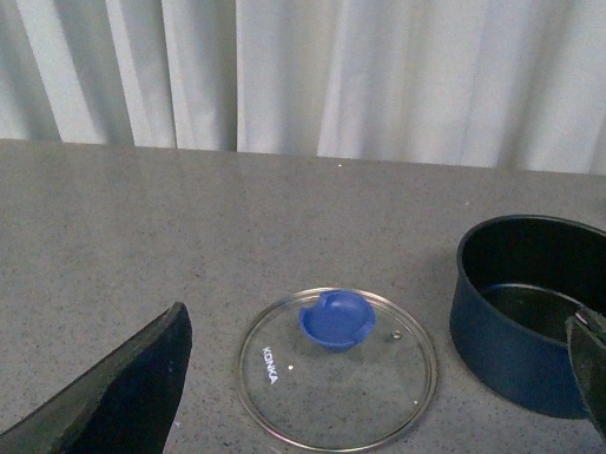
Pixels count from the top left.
Prompt: How much approach distance remains between the fingertips and the pot near (x=529, y=269)? No need to be exact.
Response: 31 cm

Prompt: Is the pot near (x=529, y=269) leftward or rightward of the gripper?
Response: right

Prompt: would 46 cm of forward travel leave the gripper short of the lid knob near (x=338, y=322)
Response: nope

